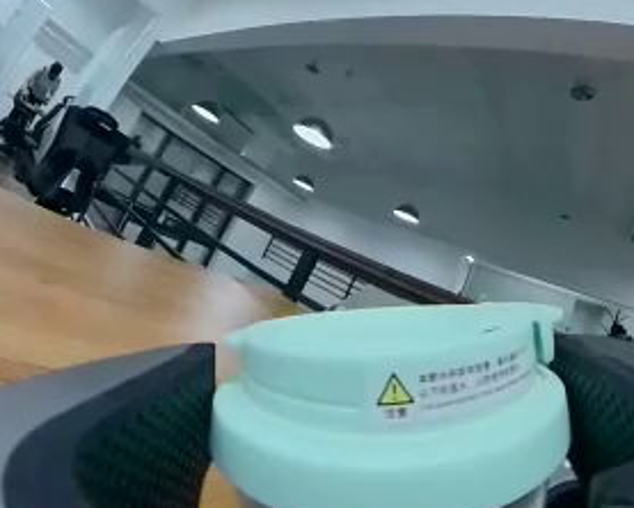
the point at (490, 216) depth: 218.3 in.
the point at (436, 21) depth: 53.0 in.
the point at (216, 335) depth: 23.4 in.
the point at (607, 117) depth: 94.2 in.
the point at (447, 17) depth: 50.6 in.
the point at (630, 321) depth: 170.8 in.
